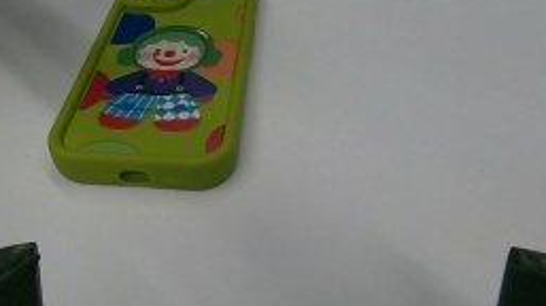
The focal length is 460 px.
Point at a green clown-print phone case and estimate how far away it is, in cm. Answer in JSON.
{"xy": [149, 117], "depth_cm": 18.9}
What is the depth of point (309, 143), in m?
0.192
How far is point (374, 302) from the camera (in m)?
0.148
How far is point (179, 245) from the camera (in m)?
0.165
